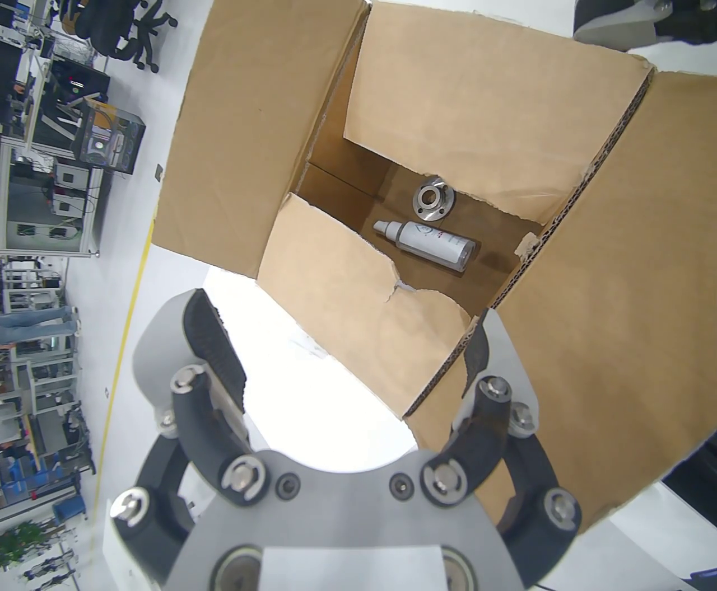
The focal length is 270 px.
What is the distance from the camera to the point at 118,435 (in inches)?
113.66

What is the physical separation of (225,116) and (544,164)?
0.964 feet

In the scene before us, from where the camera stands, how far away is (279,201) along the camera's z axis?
0.304m

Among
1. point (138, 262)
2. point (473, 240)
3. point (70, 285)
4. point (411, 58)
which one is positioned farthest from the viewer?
point (70, 285)

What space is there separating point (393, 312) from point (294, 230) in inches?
5.59

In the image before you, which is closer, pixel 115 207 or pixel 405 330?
pixel 405 330

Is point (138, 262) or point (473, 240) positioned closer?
point (473, 240)

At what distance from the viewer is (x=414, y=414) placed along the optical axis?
0.234 metres

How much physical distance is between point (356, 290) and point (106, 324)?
3.805 meters

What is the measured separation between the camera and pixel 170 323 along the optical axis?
3.58 inches

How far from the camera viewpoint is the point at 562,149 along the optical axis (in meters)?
0.179

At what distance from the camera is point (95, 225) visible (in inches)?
115.28

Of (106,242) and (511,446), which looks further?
(106,242)

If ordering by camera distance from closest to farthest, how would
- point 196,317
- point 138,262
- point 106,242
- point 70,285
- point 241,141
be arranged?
point 196,317, point 241,141, point 138,262, point 106,242, point 70,285

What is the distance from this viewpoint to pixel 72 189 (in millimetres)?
2443

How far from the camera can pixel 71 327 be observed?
11.887ft

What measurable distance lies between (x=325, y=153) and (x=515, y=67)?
0.190 meters

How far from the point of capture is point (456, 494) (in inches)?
2.26

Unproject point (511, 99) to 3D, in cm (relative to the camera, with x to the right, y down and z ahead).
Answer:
(12.1, -14.8, 19.0)

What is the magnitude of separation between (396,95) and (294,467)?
301 millimetres

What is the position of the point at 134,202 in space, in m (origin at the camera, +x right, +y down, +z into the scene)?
(-1.946, -0.862, 2.329)

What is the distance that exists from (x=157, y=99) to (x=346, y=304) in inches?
112.04

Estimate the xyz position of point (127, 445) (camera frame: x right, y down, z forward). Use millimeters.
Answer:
(-2416, 1604, 2755)
